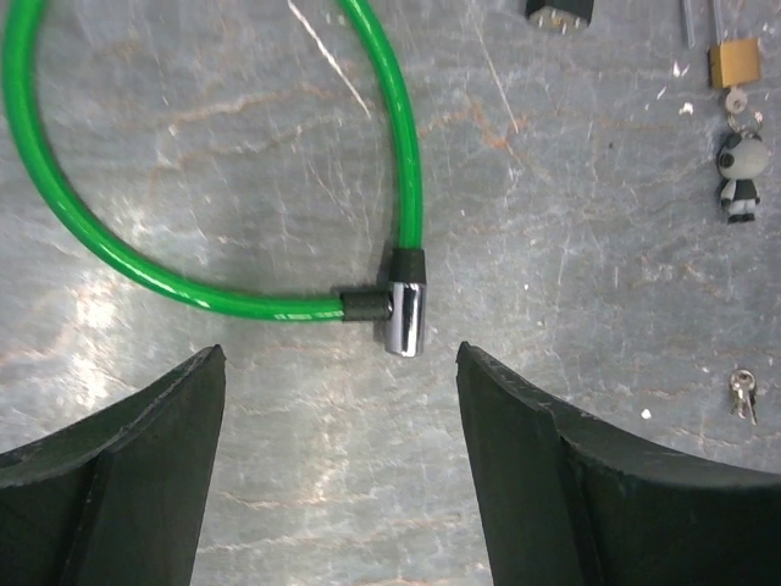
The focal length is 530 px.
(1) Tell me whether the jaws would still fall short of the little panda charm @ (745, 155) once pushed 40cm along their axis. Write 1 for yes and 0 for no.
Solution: 0
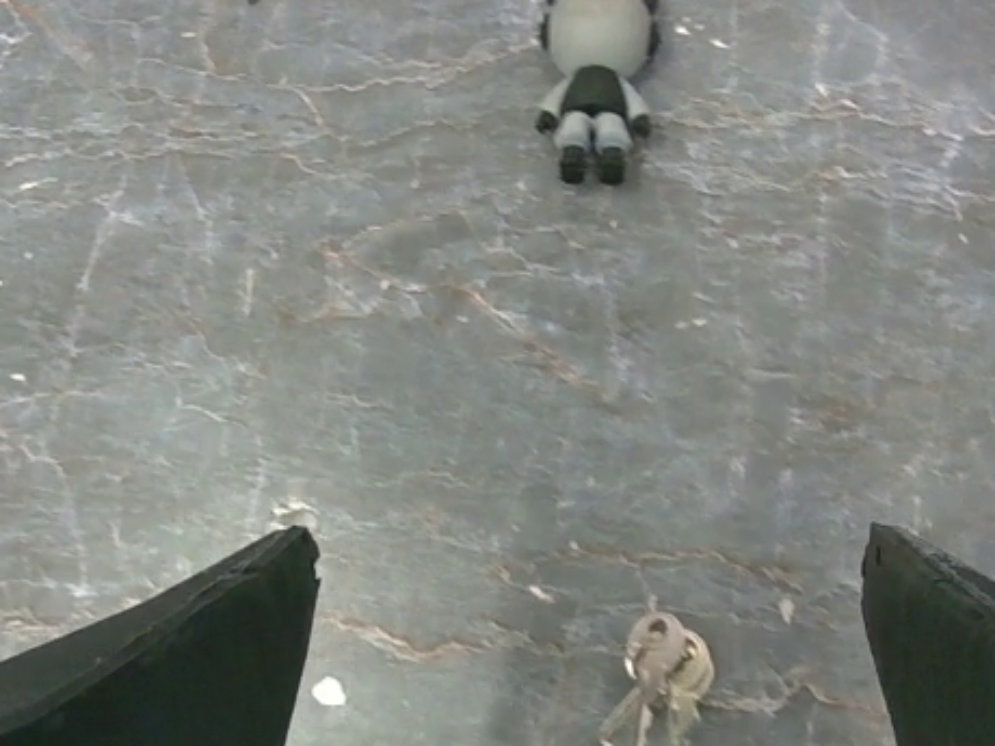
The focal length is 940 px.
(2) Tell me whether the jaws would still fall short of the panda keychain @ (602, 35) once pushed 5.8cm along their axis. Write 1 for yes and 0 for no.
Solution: 1
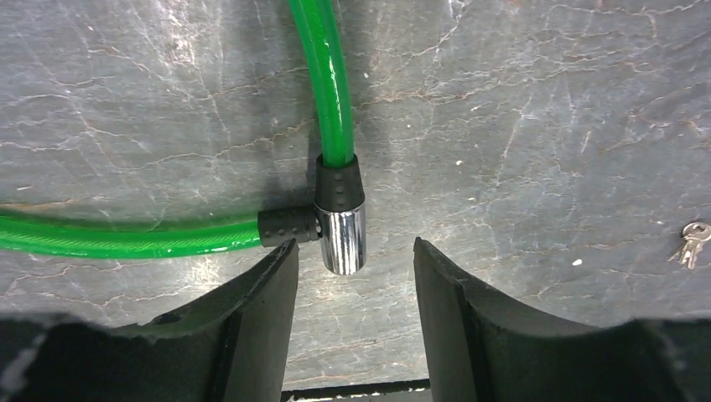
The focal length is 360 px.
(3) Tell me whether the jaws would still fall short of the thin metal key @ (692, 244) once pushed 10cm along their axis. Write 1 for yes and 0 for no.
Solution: 0
